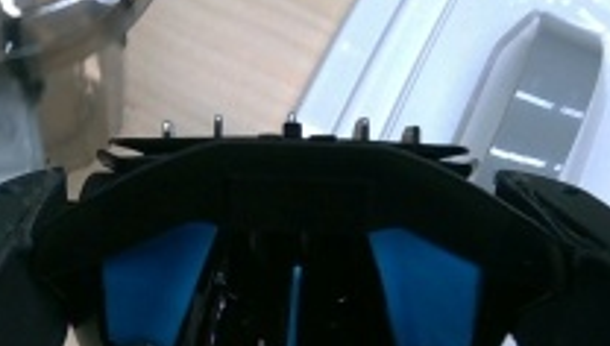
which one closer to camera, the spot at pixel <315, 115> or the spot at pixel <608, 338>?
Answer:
the spot at pixel <608, 338>
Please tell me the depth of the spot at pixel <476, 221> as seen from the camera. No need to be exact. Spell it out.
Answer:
eight centimetres
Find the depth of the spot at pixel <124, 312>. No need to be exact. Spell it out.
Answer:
eight centimetres
